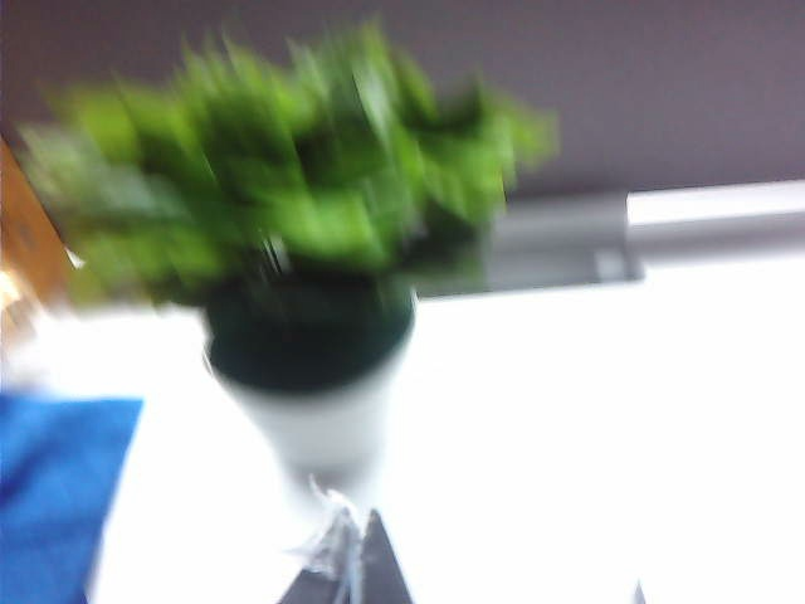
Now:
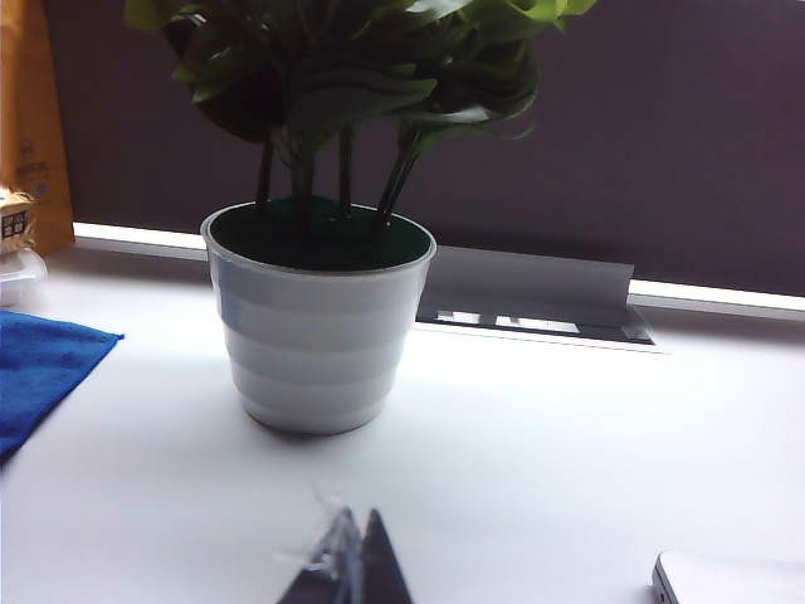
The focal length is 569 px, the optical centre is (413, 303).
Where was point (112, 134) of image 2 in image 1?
hidden
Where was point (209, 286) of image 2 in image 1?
hidden
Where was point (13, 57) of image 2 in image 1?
out of view
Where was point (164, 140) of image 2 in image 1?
hidden
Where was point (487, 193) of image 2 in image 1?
hidden
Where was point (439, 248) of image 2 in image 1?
hidden
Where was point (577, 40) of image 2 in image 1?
out of view
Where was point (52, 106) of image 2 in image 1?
out of view
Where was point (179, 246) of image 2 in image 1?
hidden
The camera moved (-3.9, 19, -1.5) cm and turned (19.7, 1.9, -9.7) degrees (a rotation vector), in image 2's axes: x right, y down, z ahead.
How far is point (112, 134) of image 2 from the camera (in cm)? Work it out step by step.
Match in image 1: hidden, so can't triangulate
Depth ≈ 64.0 cm
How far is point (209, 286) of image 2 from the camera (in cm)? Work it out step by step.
Match in image 1: hidden, so can't triangulate
Depth ≈ 61.1 cm
